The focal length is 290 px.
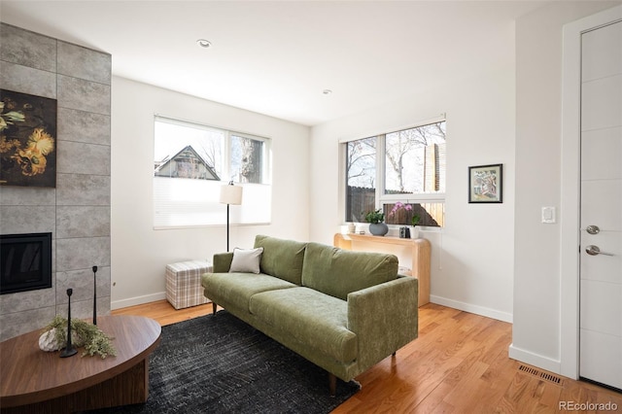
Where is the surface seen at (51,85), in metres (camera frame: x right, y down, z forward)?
(-2.35, -1.11, 2.67)

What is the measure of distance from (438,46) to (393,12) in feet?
2.38

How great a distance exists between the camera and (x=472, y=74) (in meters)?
3.30

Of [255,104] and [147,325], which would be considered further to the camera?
[255,104]

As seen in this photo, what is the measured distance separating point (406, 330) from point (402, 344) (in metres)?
0.10

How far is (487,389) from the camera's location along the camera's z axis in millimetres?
1976

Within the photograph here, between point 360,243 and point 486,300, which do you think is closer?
point 486,300

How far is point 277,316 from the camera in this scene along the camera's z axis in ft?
7.32

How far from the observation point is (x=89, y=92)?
2.87 metres

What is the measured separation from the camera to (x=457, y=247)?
139 inches

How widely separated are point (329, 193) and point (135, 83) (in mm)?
3166

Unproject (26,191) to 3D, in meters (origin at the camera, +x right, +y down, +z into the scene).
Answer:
(-2.47, -0.13, 2.55)

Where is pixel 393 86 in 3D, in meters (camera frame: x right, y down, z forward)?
(1.02, -1.50, 3.64)

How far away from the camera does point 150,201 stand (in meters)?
3.68

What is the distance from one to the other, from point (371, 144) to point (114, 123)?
3452 millimetres

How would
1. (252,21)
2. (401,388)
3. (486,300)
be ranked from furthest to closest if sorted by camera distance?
(486,300)
(252,21)
(401,388)

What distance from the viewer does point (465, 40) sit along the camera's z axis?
262 centimetres

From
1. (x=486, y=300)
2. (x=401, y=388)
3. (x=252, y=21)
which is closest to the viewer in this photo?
(x=401, y=388)

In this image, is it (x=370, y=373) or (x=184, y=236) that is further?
(x=184, y=236)

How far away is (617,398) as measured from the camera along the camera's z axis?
1.86 m

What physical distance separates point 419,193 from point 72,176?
3893 millimetres

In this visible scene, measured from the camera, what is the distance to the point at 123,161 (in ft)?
11.4

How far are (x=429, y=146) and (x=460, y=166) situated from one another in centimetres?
55
